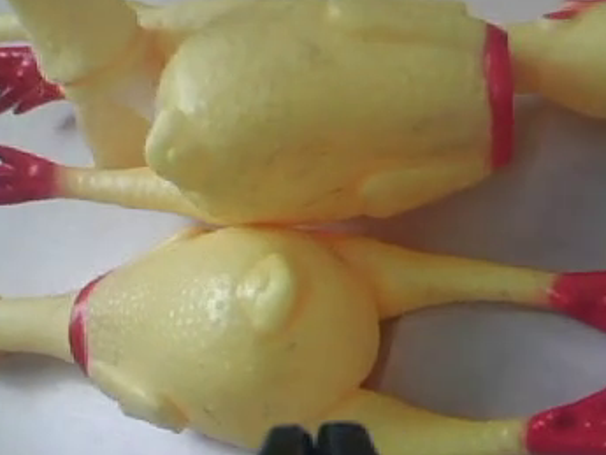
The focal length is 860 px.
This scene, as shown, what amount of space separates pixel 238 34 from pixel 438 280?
11.5 centimetres

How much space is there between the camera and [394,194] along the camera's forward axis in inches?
11.97

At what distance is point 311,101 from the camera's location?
0.900 feet

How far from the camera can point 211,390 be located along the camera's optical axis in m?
0.29

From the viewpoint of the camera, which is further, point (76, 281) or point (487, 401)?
point (76, 281)

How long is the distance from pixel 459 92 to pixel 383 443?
0.401 feet

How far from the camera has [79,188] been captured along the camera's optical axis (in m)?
0.36

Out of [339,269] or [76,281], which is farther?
[76,281]

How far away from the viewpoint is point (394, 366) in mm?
333

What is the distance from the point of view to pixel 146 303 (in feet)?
1.06

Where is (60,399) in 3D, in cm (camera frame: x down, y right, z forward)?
(8.2, -11.5, 41.2)

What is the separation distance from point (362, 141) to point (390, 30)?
3.6cm

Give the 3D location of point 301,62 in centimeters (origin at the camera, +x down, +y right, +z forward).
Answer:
(-5.2, -0.1, 27.5)

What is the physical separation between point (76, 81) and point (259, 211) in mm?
78

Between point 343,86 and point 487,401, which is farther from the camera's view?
point 487,401

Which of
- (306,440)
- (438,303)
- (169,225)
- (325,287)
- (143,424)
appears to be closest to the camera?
(306,440)

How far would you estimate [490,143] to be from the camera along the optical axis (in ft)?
0.95

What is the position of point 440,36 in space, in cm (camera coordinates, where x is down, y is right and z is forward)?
(-6.2, 4.4, 28.3)

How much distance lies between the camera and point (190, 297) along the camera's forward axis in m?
0.30

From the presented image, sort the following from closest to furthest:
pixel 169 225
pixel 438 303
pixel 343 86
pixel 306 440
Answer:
pixel 306 440
pixel 343 86
pixel 438 303
pixel 169 225

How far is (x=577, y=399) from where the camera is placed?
294mm

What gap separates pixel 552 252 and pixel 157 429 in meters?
0.18

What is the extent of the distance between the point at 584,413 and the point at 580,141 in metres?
0.11
